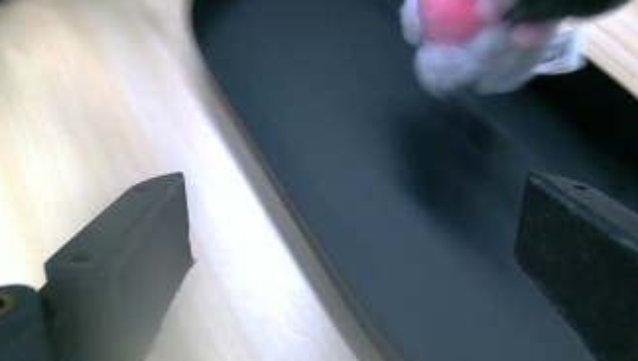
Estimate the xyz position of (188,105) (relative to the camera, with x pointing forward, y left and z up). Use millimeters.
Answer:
(226, 70, 40)

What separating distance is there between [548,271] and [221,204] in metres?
0.14

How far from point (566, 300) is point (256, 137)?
0.529 ft

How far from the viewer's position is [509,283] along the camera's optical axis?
0.18 meters

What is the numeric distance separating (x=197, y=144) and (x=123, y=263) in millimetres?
151

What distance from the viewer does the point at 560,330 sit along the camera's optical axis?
0.557 feet

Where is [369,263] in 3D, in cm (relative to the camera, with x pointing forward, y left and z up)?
(18.4, -2.1, -3.5)

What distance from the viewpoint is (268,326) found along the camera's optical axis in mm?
173

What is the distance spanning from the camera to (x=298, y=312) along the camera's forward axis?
175 millimetres

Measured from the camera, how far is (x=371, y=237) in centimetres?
18.9

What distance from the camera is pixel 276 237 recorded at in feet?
0.62

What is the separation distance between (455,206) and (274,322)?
95 mm

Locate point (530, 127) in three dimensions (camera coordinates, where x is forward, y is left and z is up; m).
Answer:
(0.215, -0.107, 0.027)

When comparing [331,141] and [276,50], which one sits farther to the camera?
[276,50]

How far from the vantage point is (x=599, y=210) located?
7.6cm

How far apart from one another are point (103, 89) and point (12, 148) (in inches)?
2.09

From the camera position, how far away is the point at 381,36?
247mm

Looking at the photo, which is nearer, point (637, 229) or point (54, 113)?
point (637, 229)

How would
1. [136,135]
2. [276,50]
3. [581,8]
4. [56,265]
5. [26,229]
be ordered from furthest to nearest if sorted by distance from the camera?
[276,50], [136,135], [26,229], [581,8], [56,265]

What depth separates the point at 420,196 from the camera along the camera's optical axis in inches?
7.79

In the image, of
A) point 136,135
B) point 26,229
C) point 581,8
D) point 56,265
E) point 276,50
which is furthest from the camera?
point 276,50

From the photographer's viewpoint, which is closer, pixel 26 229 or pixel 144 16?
pixel 26 229
